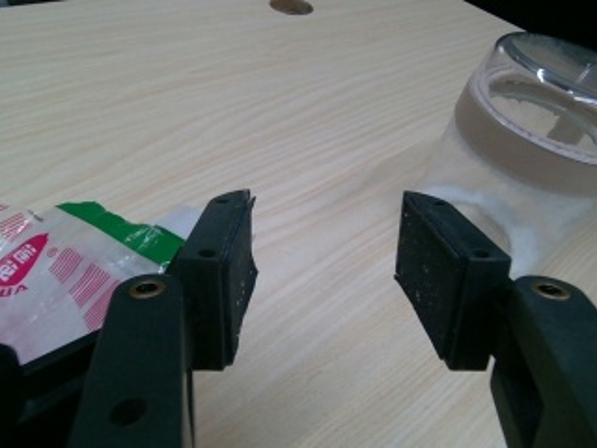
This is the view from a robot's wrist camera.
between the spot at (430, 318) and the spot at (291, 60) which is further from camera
spot at (291, 60)
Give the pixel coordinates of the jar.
(549, 140)
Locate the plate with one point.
No plate in this image
